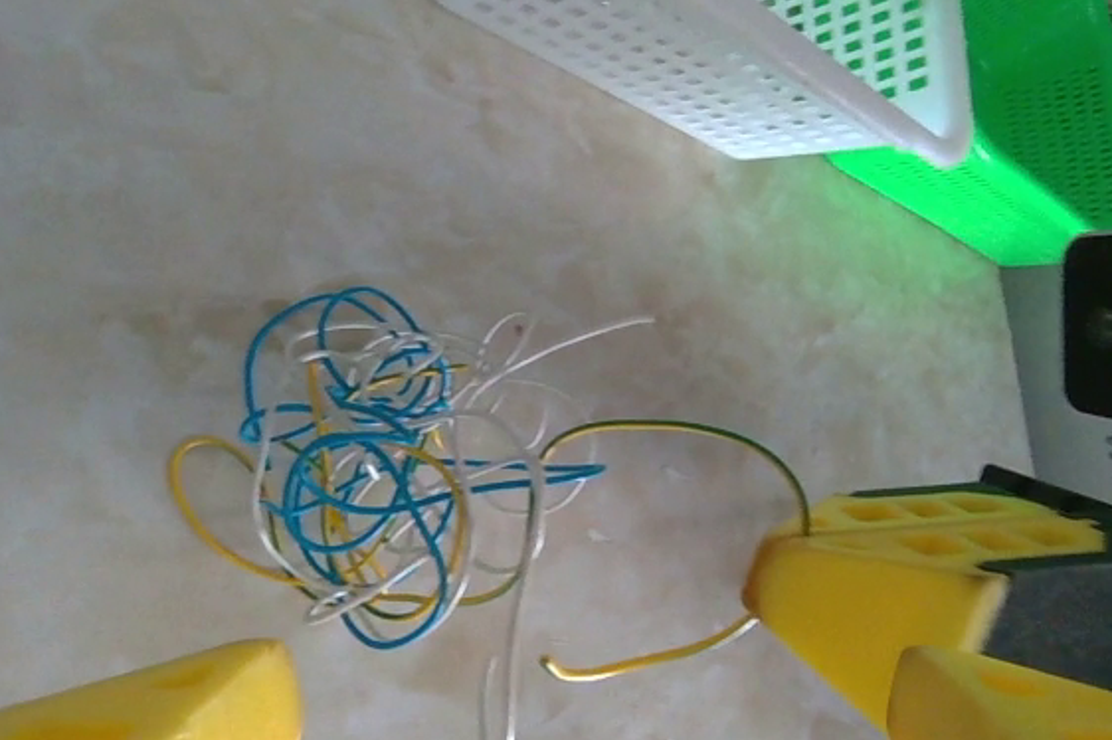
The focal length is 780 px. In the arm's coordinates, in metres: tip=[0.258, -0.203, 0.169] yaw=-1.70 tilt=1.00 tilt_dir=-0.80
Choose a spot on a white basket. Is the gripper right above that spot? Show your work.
White basket: pixel (713, 24)
Spot straight below the gripper: (182, 635)
Offset right in the picture ≈ 0.094 m
Offset up in the picture ≈ 0.180 m
Picture right, in the arm's axes = (cos(yaw), sin(yaw)) = (cos(-1.70), sin(-1.70)) = (-0.129, -0.992)
Picture up, in the arm's axes = (-sin(yaw), cos(yaw)) = (0.992, -0.129)
Move = offset right × picture right + offset up × picture up = 0.094 × (-0.129, -0.992) + 0.180 × (0.992, -0.129) = (0.166, -0.116) m
Goal = tip + move = (0.258, -0.203) + (0.166, -0.116) = (0.424, -0.319) m
Length of the move = √(0.166² + (-0.116)²) = 0.203 m
Lined up (within 0.02 m)? 0.203 ≥ 0.02, so no
